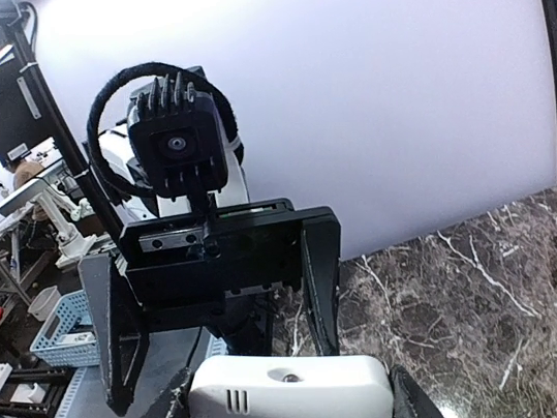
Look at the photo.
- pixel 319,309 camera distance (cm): 14.2
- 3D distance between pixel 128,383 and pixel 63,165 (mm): 896
